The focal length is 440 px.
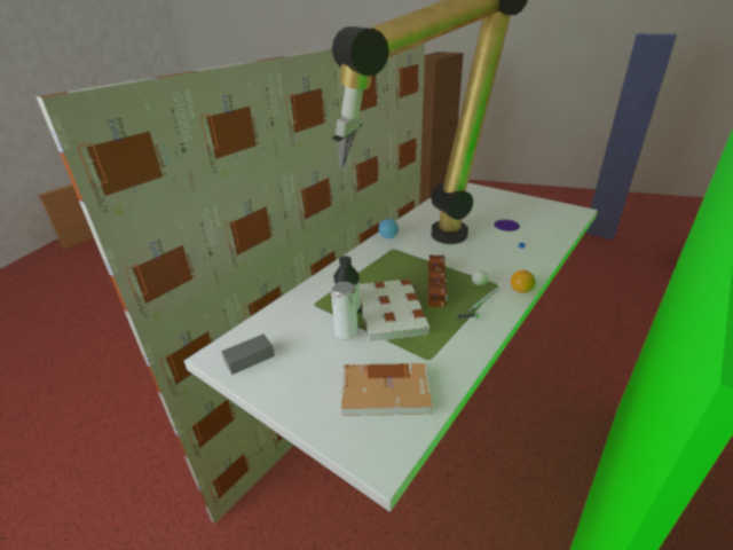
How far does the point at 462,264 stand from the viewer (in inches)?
50.76

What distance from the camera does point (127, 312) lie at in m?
1.040

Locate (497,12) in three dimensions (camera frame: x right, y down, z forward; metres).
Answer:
(0.330, -0.661, 1.106)

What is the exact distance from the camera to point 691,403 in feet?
1.231

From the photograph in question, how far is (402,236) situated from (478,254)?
0.256 metres

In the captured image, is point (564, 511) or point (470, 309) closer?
point (470, 309)

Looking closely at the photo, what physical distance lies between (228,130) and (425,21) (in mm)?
534

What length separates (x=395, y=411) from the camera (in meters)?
0.835

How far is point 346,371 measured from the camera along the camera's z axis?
909 millimetres

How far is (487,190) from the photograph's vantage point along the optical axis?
174.9cm

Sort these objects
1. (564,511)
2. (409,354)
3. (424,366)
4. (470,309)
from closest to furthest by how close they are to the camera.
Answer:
(424,366) → (409,354) → (470,309) → (564,511)

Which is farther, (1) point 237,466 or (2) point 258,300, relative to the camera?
(1) point 237,466

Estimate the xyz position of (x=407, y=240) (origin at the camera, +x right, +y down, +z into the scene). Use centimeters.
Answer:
(13.2, -11.3, 142.5)

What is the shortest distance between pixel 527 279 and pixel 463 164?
1.285ft

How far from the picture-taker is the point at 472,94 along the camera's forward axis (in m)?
1.202

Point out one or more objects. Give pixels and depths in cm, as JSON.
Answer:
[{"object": "block", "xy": [247, 353], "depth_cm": 94.7}, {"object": "can", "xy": [345, 311], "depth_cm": 97.1}, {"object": "book", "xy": [392, 311], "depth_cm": 107.4}]

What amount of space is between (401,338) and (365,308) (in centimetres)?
12.3

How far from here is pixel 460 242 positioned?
1389 millimetres
